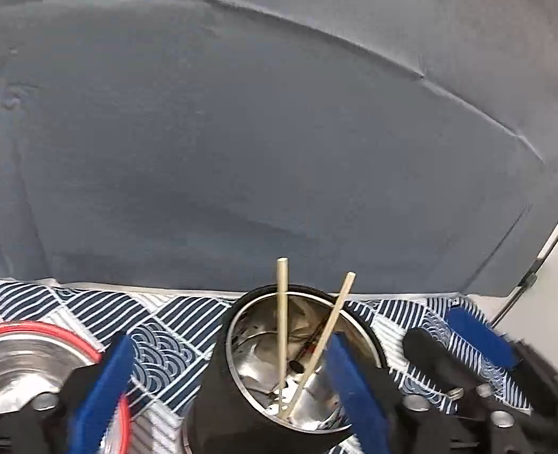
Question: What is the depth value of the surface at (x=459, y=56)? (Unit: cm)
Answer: approx. 27.6 centimetres

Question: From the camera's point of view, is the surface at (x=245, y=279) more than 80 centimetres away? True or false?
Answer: false

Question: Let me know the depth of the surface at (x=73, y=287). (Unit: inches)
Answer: approx. 12.9 inches

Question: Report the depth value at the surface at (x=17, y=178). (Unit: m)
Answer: approx. 0.233 metres

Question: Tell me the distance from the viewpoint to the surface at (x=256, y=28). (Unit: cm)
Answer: approx. 22.3 centimetres

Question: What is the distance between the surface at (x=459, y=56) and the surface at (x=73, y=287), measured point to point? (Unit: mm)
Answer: approx. 510 millimetres

